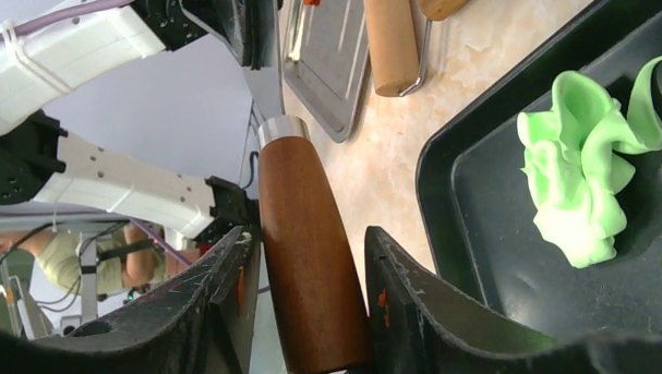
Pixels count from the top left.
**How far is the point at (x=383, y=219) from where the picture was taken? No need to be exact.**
About 0.48 meters

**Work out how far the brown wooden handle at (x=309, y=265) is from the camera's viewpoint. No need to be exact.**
About 0.13 meters

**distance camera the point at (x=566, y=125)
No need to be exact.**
About 0.24 meters

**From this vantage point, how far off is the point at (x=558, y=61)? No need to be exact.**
About 0.26 meters

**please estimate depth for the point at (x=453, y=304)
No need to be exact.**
About 0.09 meters

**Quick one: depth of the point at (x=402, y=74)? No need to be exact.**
About 0.38 meters

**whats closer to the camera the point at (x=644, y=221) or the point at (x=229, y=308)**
The point at (x=229, y=308)

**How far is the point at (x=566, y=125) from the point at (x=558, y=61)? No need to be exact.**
About 0.05 meters

